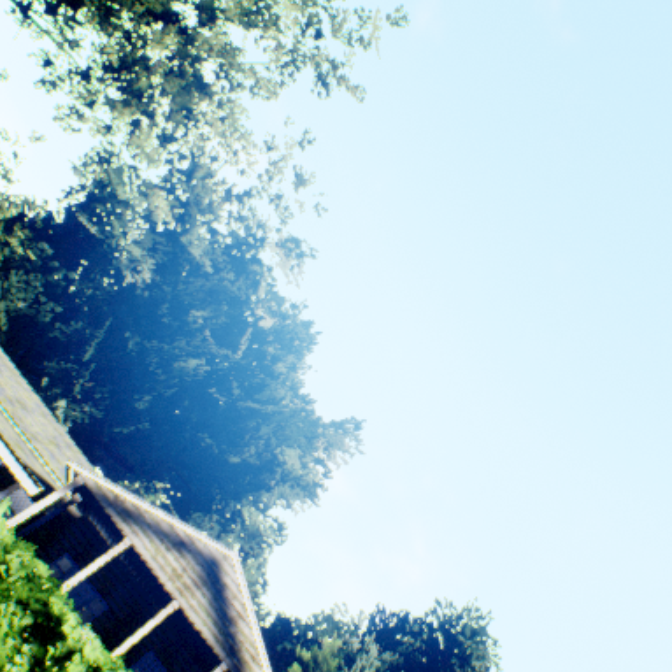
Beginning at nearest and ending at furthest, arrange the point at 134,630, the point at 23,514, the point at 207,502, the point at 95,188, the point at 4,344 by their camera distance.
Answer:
the point at 23,514 → the point at 134,630 → the point at 4,344 → the point at 95,188 → the point at 207,502

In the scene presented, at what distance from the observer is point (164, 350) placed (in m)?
49.2

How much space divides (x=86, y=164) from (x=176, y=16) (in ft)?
111

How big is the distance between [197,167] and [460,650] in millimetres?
50291

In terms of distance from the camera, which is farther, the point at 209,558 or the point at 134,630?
the point at 134,630

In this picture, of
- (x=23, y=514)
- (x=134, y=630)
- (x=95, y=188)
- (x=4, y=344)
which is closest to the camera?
(x=23, y=514)

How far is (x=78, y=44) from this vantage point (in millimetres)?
18103

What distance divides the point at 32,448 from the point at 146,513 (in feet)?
20.4

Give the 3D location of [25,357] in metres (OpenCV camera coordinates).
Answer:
(-25.57, 2.08, 49.06)

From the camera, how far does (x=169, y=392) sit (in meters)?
50.7

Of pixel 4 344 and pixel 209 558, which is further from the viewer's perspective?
pixel 4 344

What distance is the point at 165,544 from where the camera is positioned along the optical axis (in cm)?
1848

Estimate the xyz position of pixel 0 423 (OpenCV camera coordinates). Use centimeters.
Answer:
(-1129, 311, 1993)

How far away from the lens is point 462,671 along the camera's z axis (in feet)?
151

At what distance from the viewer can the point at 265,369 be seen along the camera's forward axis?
54.3 m

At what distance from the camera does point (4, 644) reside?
783 centimetres

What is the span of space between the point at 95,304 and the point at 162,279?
598 cm

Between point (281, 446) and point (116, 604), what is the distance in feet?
107

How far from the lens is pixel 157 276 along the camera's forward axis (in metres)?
53.3

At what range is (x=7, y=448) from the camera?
18.1m

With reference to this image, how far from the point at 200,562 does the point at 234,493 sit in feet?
130

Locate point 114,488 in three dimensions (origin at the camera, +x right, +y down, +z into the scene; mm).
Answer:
(-6983, 4974, 18245)

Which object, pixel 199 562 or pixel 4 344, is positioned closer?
pixel 199 562
